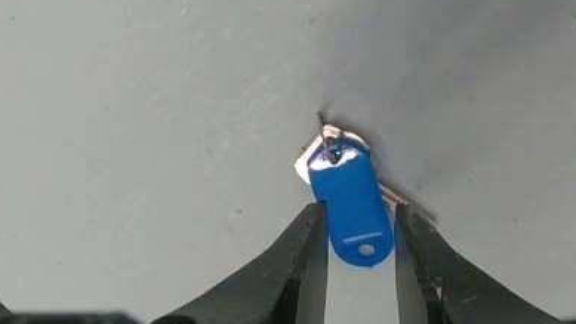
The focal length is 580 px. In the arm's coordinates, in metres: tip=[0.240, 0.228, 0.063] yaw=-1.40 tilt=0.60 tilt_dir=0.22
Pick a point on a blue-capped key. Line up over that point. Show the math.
Blue-capped key: pixel (344, 179)
Spot straight below the gripper: (365, 165)
Offset right in the image ≈ -0.007 m
Offset up in the image ≈ -0.006 m
Image right, in the arm's axes = (cos(yaw), sin(yaw)) = (cos(-1.40), sin(-1.40)) = (0.170, -0.985)
Image up, in the arm's axes = (-sin(yaw), cos(yaw)) = (0.985, 0.170)
Move = offset right × image right + offset up × image up = -0.007 × (0.170, -0.985) + (-0.006) × (0.985, 0.170) = (-0.007, 0.006) m
New position = tip + move = (0.240, 0.228) + (-0.007, 0.006) = (0.233, 0.234) m
Distance to move = √((-0.007)² + 0.006²) = 0.009 m
Lined up already (within 0.02 m)? 0.009 < 0.02, so yes
